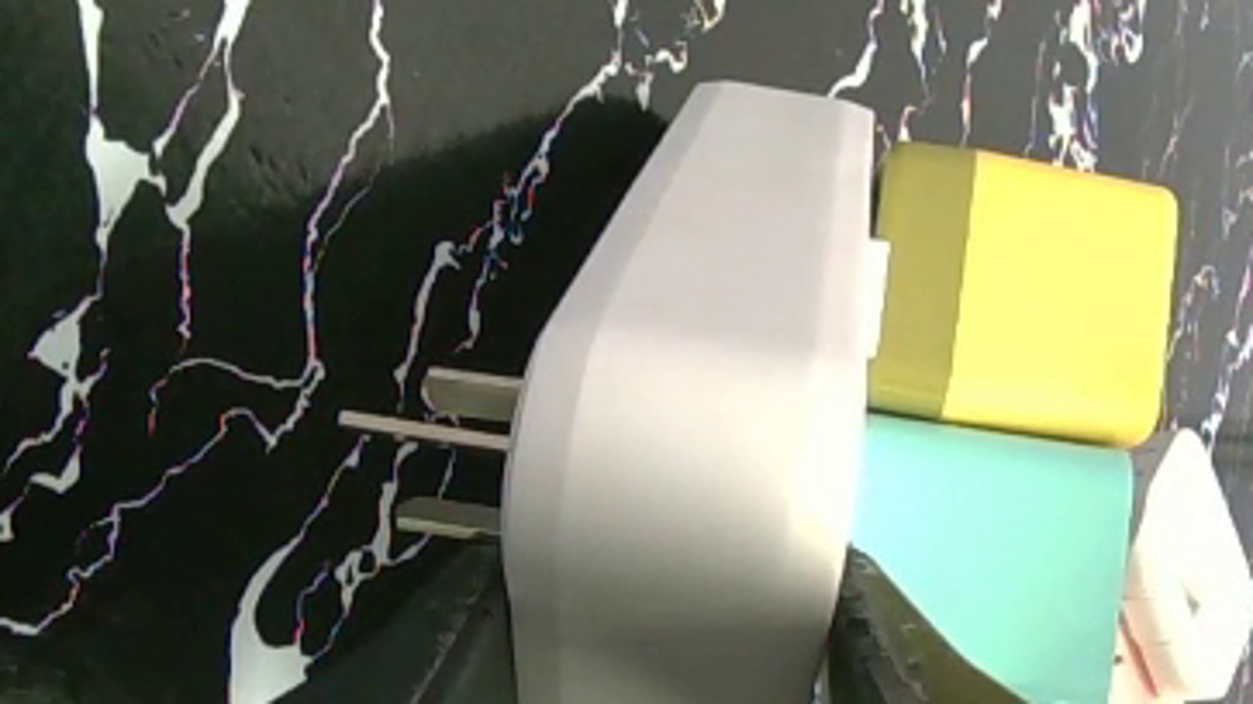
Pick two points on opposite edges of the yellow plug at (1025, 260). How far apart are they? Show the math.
Physical size ≈ 4.0 cm
Endpoints: (1003, 429), (1038, 162)
Apparent size = sqrt((1038 - 1003)^2 + (429 - 162)^2) = 269 px
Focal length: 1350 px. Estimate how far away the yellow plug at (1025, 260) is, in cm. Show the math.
Distance = focal length * physical size / apparent size = 1350 * 4.0 / 269 = 20.1 cm
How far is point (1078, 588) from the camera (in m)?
0.186
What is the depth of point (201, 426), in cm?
15.9
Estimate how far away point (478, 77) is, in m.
0.195
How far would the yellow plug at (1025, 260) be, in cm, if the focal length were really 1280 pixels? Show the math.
Distance = focal length * physical size / apparent size = 1280 * 4.0 / 269 = 19.0 cm
